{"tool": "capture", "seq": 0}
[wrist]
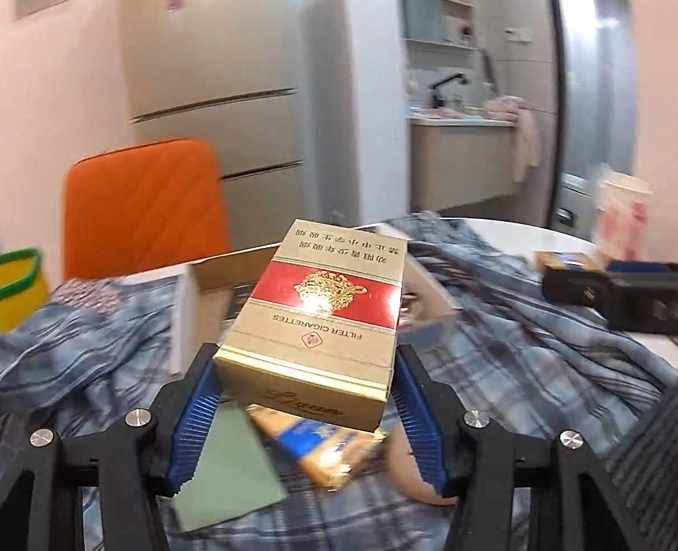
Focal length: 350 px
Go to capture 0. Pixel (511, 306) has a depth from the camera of 33 centimetres.
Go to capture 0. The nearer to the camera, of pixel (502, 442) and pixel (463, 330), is pixel (502, 442).
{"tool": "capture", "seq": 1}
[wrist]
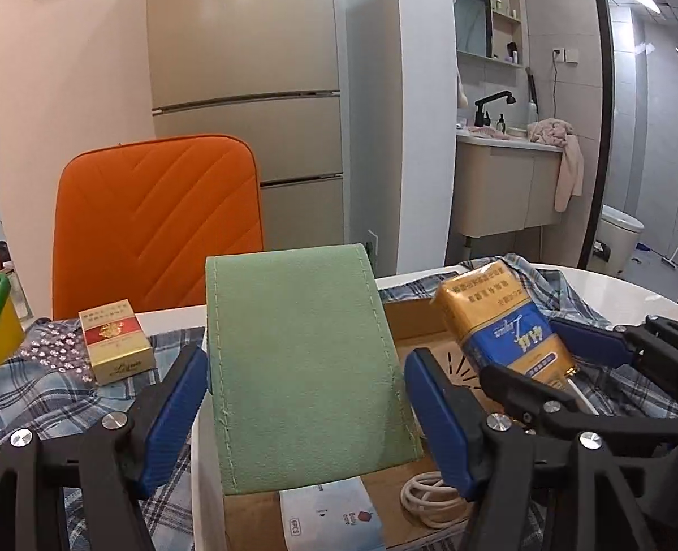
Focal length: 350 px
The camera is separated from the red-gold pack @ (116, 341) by 25 centimetres.
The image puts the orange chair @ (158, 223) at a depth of 39 centimetres.
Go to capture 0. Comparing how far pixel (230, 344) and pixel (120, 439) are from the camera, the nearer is pixel (120, 439).
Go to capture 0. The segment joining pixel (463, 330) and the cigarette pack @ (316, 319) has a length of 25 centimetres.
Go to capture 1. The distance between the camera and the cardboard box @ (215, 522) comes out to 14 centimetres.
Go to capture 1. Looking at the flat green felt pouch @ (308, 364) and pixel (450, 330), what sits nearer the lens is the flat green felt pouch @ (308, 364).
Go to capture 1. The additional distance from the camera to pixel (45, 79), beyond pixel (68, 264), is 44 centimetres.
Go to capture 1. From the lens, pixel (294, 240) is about 103 centimetres away.
